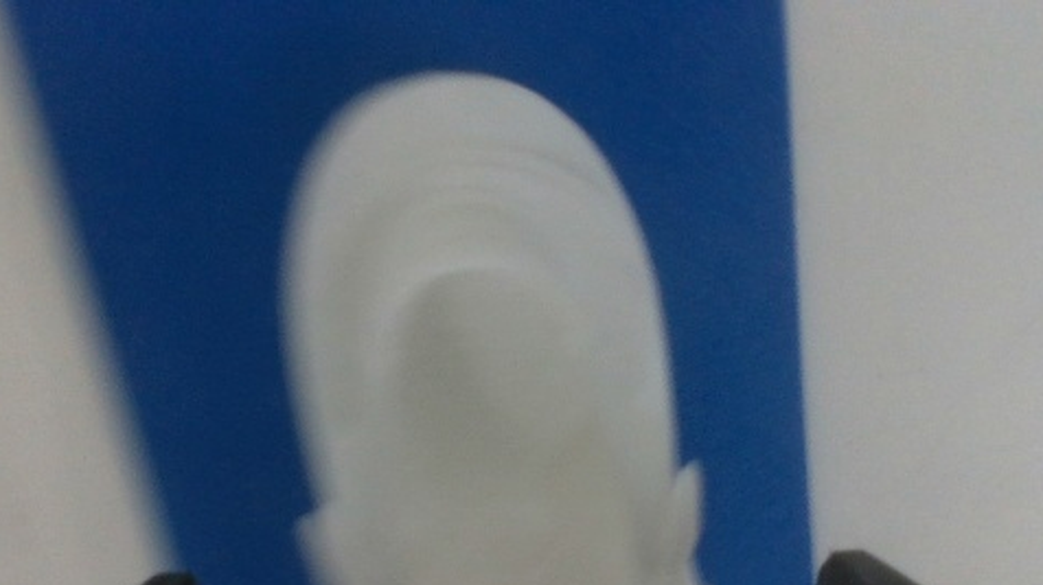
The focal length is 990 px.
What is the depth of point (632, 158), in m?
0.143
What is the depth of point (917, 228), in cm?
14.4
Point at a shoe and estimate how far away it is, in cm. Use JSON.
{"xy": [485, 439], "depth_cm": 15.3}
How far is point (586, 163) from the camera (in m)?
0.144
